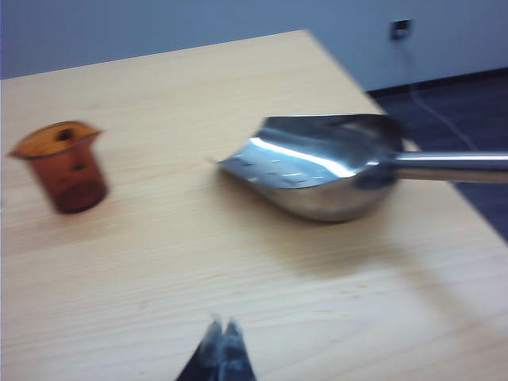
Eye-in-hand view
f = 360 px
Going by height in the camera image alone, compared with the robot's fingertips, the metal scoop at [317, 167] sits higher.
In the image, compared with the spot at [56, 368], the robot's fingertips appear higher.
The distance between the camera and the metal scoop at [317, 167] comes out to 31.6 centimeters.
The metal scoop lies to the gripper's right.
